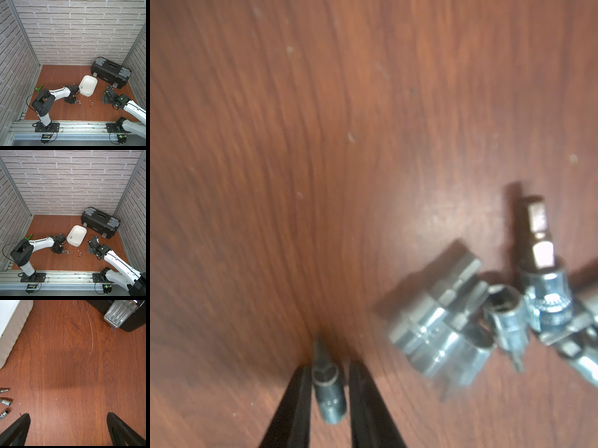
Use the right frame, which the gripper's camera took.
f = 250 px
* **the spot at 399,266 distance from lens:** 7.9 centimeters
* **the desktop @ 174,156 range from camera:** 5.7 centimeters
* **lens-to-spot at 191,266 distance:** 6.9 centimeters
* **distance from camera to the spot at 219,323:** 7.8 centimeters
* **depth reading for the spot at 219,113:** 5.6 centimeters
